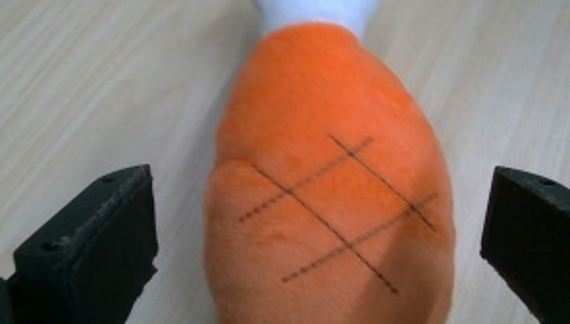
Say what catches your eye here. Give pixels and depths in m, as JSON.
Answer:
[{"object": "orange plush drumstick", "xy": [328, 220], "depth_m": 0.110}]

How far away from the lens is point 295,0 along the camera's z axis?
0.146 m

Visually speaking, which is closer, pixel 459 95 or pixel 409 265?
pixel 409 265

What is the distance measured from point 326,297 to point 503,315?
0.087m

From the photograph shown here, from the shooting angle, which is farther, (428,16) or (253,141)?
(428,16)

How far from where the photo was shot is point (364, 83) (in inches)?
4.96

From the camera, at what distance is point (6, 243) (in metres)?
0.153

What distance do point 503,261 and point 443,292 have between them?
0.090 ft

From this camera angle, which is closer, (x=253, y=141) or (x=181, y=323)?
(x=253, y=141)

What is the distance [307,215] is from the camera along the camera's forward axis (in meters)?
0.111

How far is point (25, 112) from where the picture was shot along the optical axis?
17.0cm

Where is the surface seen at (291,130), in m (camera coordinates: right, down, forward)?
(0.002, -0.009, 0.119)

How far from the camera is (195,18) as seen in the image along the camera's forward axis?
18.7 cm

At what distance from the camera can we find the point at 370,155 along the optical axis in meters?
0.116

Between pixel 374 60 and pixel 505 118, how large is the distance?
0.253 ft

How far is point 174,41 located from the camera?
0.183 m

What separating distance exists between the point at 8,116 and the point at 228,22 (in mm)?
99

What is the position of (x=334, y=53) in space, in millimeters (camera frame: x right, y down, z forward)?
(15, -34, 131)
